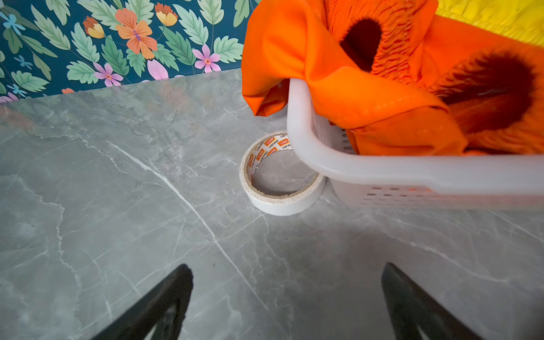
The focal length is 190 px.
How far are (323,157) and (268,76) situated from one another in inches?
3.55

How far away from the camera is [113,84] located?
0.459 m

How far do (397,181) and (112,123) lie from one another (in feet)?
1.437

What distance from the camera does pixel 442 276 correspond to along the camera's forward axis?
143mm

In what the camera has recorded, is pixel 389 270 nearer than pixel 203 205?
Yes

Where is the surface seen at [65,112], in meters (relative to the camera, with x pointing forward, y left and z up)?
(0.377, 0.436, 0.095)

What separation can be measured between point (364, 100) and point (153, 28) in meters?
0.471

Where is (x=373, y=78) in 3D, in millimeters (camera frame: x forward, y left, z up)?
(92, -43, 39)

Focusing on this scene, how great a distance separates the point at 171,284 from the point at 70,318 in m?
0.174

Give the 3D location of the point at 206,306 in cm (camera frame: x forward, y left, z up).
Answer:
(15.1, 6.3, -10.7)

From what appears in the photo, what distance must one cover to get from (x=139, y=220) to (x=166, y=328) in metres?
0.172

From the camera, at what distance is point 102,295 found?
166mm

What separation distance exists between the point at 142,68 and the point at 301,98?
0.488 metres

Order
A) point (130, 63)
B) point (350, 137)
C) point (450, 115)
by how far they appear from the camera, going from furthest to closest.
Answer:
point (130, 63) → point (350, 137) → point (450, 115)

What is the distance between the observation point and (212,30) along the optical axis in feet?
1.242

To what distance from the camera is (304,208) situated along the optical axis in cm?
18.7

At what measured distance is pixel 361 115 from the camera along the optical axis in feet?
0.312

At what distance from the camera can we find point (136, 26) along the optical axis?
1.231 feet

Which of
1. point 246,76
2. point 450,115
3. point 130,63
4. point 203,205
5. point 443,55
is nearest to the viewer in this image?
point 450,115

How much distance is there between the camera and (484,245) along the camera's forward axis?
0.151m

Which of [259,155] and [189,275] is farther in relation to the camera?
[259,155]

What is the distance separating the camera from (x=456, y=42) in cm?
13.4
